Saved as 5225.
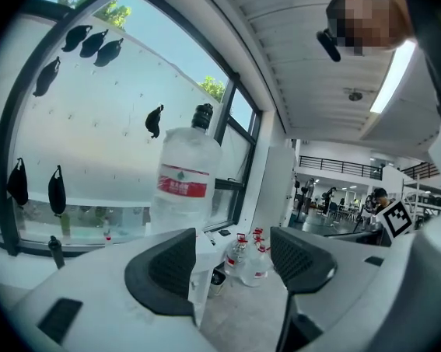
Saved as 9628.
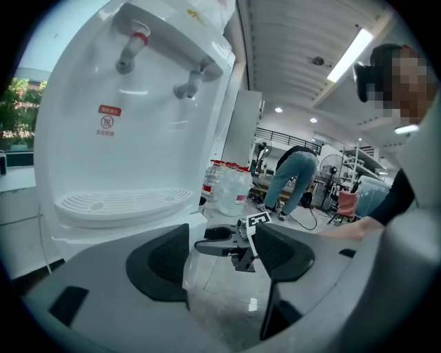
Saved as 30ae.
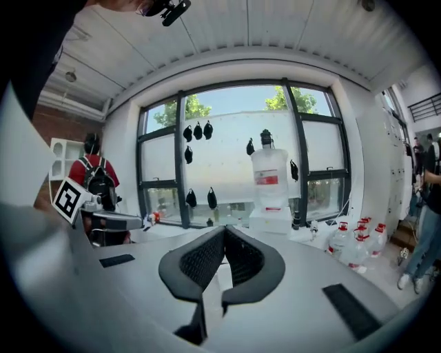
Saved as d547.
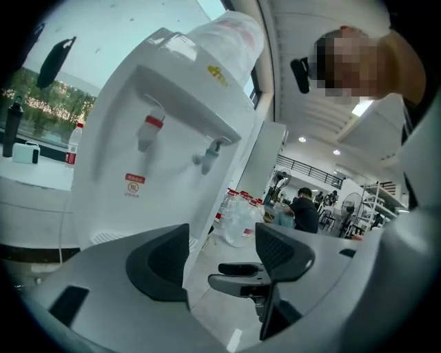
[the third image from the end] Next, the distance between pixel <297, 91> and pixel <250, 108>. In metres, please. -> 2.00 meters
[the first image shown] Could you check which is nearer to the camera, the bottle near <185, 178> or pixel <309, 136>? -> The nearer one is the bottle near <185, 178>.
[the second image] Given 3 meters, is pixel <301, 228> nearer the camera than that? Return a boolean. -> true
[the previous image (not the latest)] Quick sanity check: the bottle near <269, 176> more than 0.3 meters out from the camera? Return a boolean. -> true
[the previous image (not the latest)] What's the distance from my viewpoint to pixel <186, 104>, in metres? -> 1.47 meters or so.
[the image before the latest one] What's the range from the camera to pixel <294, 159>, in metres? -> Close to 1.23 meters.
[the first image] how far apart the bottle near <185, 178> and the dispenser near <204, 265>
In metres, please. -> Estimated: 0.38 meters.
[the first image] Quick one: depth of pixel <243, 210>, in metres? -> Roughly 1.90 meters from the viewpoint.
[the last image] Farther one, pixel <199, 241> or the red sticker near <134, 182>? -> Pixel <199, 241> is the more distant one.
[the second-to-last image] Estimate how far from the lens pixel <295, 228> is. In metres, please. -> Somewhere near 1.12 meters.
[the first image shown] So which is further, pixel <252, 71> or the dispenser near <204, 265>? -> The more distant is pixel <252, 71>.
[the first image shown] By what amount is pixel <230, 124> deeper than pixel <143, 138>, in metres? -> Pixel <230, 124> is 0.65 meters farther back.
